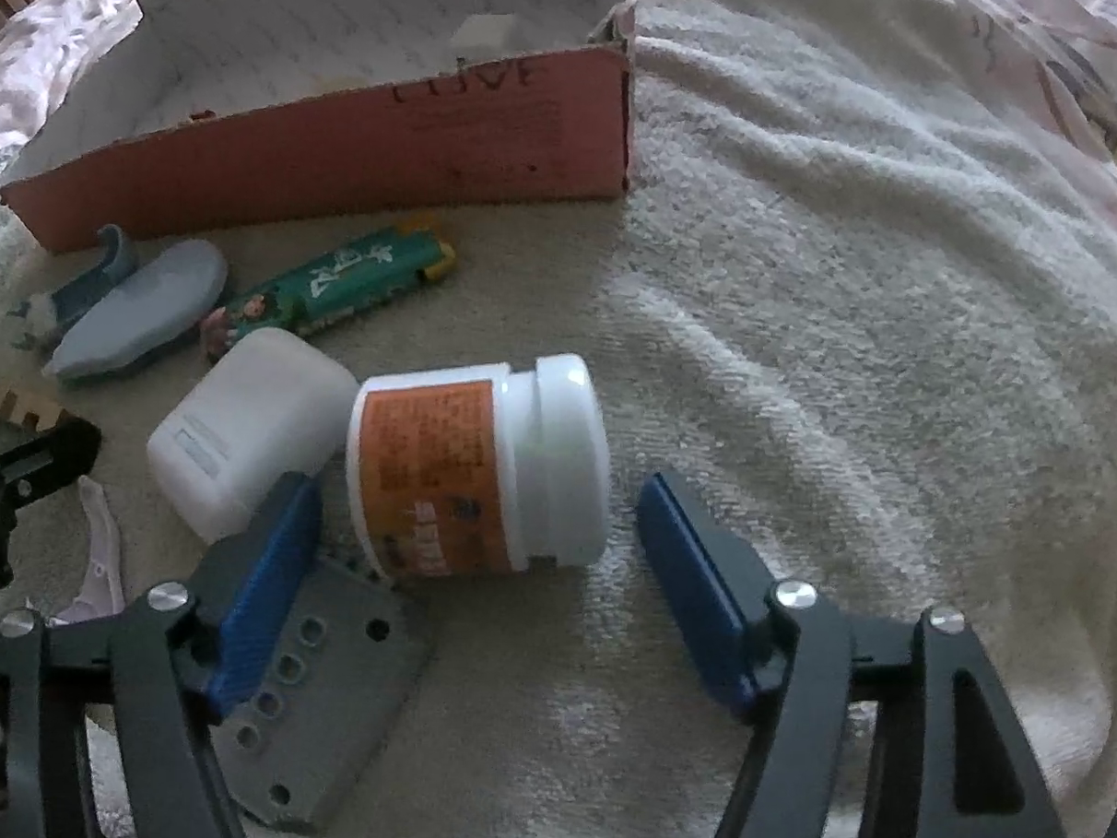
Is the red cardboard box near (x=287, y=76) closer to the camera or farther from it than the orange label near (x=430, y=468)?
(A) closer (B) farther
B
If the red cardboard box near (x=287, y=76) is your reference, is the orange label near (x=430, y=468) up or down in this image?
(A) down (B) up
A
Is the orange label near (x=430, y=468) more than 60 millimetres in width?
(A) Yes (B) No
B
Picture the camera frozen in place: which way must the red cardboard box near (x=287, y=76) move to reach the horizontal centre of the image?
(A) left (B) right
B
